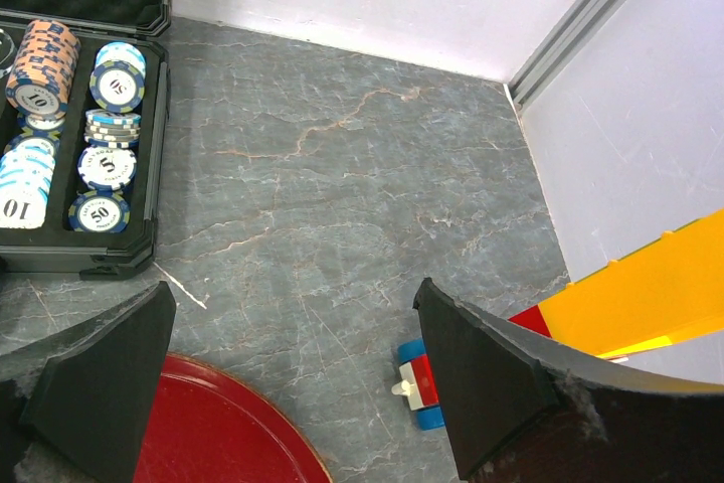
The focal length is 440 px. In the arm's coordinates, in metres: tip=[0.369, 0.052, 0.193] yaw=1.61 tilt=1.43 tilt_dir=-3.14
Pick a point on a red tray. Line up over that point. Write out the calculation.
Red tray: pixel (220, 437)
Where the gripper would land: (242, 391)
Gap right in the image ≈ -0.011 m
Gap up in the image ≈ -0.027 m
Image right, in the arm's axes = (cos(yaw), sin(yaw)) = (cos(1.61), sin(1.61)) = (-0.039, 0.999)
Image up, in the arm's axes = (-sin(yaw), cos(yaw)) = (-0.999, -0.039)
Move = gap right * image right + gap up * image up = -0.011 * (-0.039, 0.999) + (-0.027) * (-0.999, -0.039) = (0.027, -0.010) m
New position = tip + move = (0.369, 0.052) + (0.027, -0.010) = (0.396, 0.042) m
Length of the move = sqrt(0.027^2 + (-0.010)^2) = 0.029 m
Lined up to begin with (within 0.02 m)? 0.029 >= 0.02, so no
